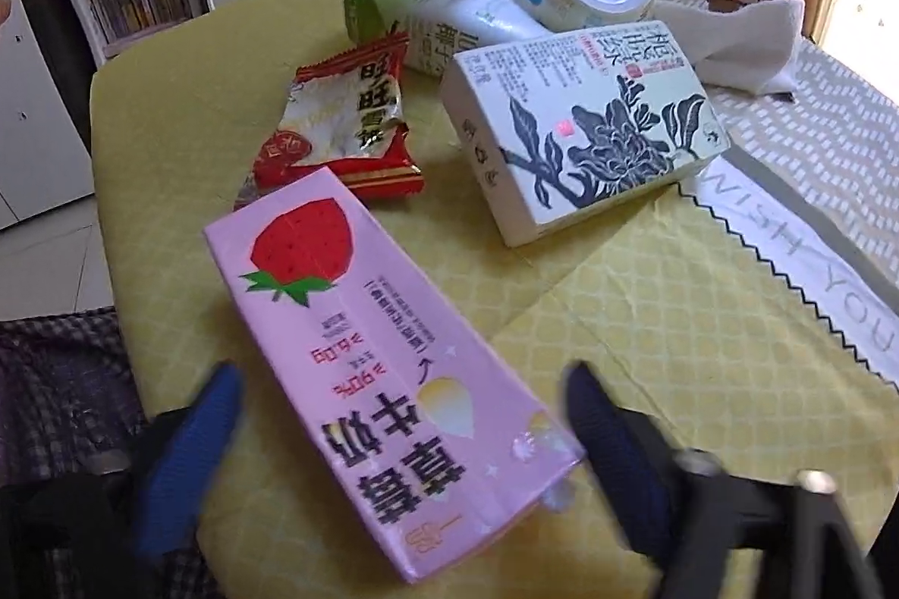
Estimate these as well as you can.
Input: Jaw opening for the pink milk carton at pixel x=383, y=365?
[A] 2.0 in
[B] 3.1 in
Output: A
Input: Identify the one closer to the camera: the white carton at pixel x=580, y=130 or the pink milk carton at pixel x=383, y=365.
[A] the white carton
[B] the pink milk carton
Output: B
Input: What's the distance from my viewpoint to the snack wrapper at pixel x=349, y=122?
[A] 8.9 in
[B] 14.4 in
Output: A
